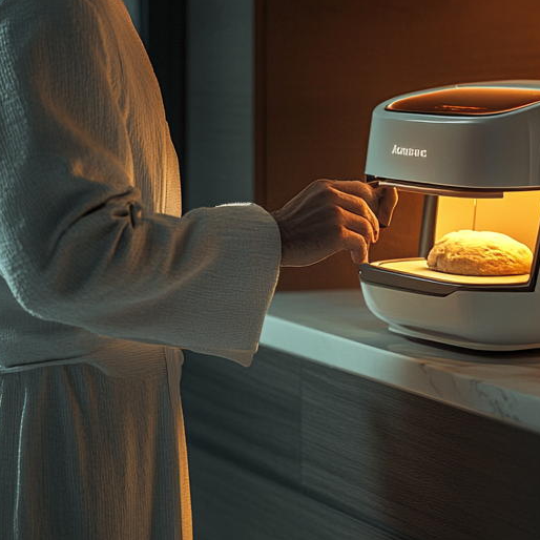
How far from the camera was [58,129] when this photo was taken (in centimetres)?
116

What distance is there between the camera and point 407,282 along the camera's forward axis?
5.32ft

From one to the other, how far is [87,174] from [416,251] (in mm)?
1050

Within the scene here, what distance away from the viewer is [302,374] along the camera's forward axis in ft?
5.93

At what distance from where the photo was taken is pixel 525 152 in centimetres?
154

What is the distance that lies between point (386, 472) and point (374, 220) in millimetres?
383

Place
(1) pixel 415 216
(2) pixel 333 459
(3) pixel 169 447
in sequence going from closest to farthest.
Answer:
(3) pixel 169 447 < (2) pixel 333 459 < (1) pixel 415 216

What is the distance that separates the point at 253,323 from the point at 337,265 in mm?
832

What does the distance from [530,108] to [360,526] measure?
2.01ft

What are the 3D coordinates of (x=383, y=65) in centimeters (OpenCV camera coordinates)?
(20, -36, 215)

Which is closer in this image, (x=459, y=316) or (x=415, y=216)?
(x=459, y=316)

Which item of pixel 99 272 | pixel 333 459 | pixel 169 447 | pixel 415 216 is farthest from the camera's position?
pixel 415 216

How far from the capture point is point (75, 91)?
3.93ft

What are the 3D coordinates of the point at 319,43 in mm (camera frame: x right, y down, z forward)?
(86, -390, 2094)

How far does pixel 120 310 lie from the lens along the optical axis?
1.23 m

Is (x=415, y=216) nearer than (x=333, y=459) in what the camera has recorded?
No

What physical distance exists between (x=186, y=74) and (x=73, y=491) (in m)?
1.09

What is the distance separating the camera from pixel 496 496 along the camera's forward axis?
4.74ft

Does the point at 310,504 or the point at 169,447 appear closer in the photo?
the point at 169,447

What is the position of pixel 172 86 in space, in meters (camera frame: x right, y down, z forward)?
(-0.18, -0.34, 2.28)

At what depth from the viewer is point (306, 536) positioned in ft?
5.99

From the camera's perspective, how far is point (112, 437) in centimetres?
138

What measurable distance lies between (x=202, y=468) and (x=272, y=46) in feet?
2.36
